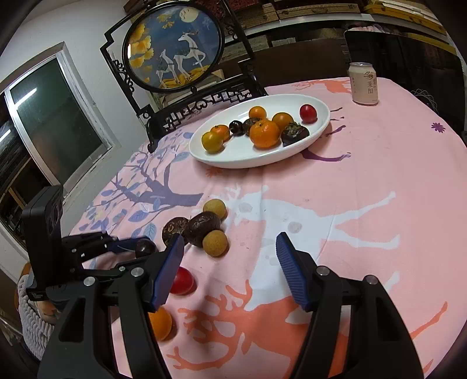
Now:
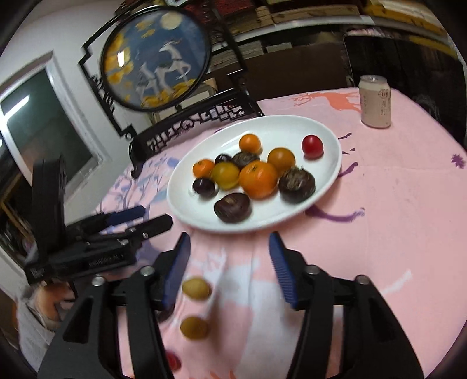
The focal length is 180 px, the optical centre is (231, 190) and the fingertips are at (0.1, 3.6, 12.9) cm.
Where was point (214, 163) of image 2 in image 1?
[228, 127]
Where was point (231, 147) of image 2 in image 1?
[241, 118]
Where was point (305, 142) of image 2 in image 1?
[302, 110]
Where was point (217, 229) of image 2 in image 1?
[233, 163]
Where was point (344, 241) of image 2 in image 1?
[334, 173]
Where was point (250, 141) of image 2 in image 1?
[257, 111]
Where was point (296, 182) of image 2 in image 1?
[294, 131]
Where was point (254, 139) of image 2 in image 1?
[261, 110]
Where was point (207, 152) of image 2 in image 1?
[221, 121]
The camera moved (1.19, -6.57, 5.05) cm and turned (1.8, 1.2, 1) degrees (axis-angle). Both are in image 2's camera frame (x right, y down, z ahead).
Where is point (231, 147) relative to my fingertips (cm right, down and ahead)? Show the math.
Same point in image 1: (241, 118)
Lens distortion: too large to triangulate
Estimated depth ≈ 33.5 cm
Right of the camera ≈ 0.2 cm
Down from the camera ≈ -8.1 cm
Offset = (right, down, depth) − fingertips = (0.2, -8.1, 33.5) − (0.1, 3.6, 12.9) = (0.1, -11.7, 20.6) cm
Between the fingers? no
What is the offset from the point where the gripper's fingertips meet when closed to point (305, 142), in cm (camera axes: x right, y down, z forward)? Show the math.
Same point in image 1: (302, 110)
Lens distortion: too large to triangulate
Estimated depth ≈ 22.1 cm
Right of the camera ≈ 10.0 cm
Down from the camera ≈ -6.5 cm
Offset = (right, down, depth) − fingertips = (10.0, -6.5, 22.1) − (0.1, 3.6, 12.9) = (9.9, -10.1, 9.2) cm
Between the fingers? no
